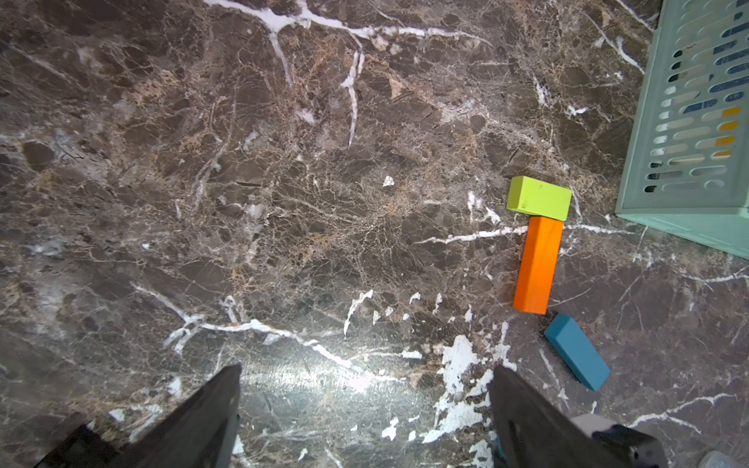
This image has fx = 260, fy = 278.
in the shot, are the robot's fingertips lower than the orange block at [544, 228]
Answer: yes
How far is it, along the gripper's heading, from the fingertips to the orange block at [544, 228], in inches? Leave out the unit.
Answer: 6.6
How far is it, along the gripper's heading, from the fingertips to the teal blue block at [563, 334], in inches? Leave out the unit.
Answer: 5.3
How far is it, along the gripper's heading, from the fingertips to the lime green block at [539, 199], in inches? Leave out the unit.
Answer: 7.0
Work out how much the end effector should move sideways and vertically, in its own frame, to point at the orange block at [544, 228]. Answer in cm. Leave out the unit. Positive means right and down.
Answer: (17.5, 2.3)
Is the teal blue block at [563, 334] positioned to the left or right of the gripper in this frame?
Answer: right
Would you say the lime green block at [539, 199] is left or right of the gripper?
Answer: right
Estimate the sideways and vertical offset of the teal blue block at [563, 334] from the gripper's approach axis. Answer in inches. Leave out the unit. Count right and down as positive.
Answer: (8.0, 4.7)
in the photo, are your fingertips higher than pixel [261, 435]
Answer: yes
